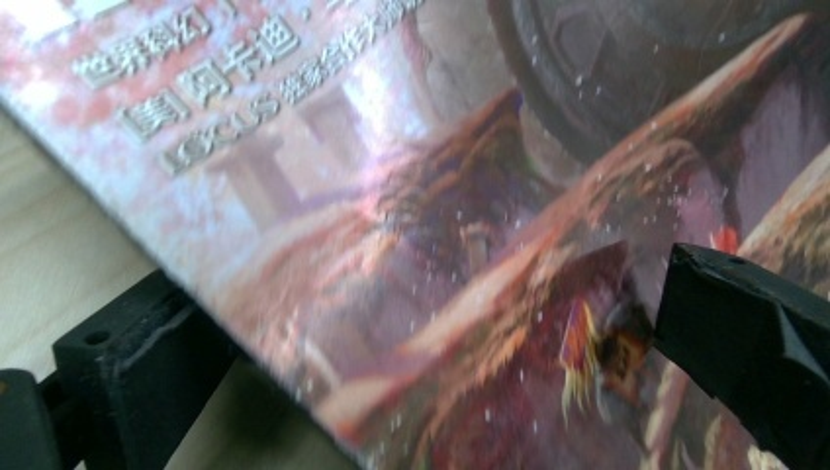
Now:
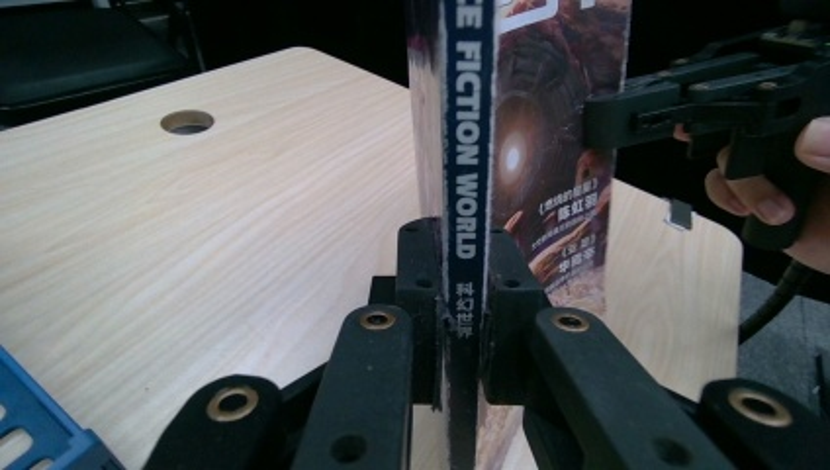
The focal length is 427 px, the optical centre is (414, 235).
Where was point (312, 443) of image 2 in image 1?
on the gripper
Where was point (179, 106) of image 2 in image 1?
out of view
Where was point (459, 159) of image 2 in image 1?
moved
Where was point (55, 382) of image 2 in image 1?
out of view
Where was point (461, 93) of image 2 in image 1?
moved
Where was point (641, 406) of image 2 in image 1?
on the gripper
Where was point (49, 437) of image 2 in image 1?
out of view
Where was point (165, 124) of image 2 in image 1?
out of view
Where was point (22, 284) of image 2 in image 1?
out of view
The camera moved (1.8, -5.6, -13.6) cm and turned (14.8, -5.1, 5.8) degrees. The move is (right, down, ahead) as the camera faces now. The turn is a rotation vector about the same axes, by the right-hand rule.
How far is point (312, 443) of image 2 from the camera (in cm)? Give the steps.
In image 1: it moves with the camera, so can't triangulate
Depth by eye ≈ 5.0 cm
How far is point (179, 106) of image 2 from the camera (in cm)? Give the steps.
In image 1: out of view, so can't triangulate
Depth by eye ≈ 44.5 cm
